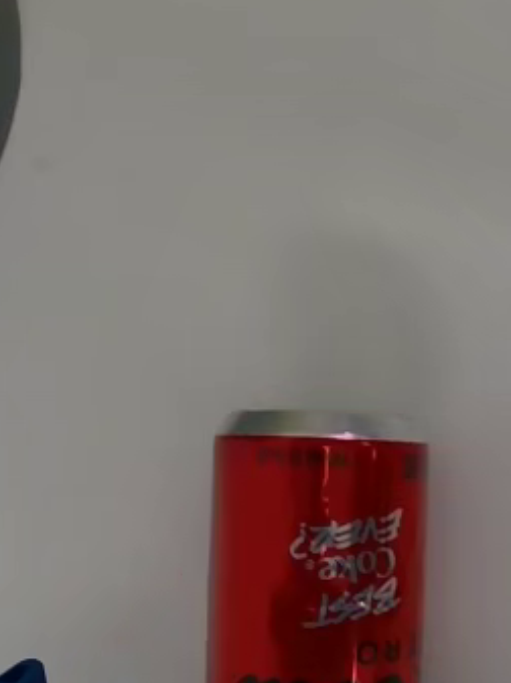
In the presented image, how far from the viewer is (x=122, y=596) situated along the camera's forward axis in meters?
0.242

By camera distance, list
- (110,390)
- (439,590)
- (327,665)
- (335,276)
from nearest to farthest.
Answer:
(327,665), (439,590), (335,276), (110,390)

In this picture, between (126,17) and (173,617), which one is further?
(126,17)

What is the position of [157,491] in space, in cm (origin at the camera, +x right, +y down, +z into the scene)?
(-3.0, 4.6, 24.2)

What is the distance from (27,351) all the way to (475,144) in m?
0.153

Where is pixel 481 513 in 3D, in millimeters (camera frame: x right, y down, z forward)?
(59, 45, 201)

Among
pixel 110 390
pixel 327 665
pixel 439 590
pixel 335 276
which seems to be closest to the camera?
pixel 327 665

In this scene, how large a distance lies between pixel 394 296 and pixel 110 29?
129mm

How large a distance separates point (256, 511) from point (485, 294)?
0.087 meters

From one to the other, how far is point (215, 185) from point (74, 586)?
13.1cm

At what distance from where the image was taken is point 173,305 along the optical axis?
0.248 metres

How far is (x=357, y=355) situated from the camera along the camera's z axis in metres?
0.222

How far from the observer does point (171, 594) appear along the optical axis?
0.235 metres

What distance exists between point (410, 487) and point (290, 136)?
0.372 ft

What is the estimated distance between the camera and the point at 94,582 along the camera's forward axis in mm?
246

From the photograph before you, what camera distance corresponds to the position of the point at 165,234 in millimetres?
253

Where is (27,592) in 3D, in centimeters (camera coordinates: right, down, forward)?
(-7.3, 8.1, 25.6)

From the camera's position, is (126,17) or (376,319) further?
(126,17)

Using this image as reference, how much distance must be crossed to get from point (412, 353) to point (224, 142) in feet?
0.285

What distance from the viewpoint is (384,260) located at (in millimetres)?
222

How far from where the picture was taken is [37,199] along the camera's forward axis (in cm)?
27.4

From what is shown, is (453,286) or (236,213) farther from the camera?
(236,213)

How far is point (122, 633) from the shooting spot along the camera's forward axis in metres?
0.240
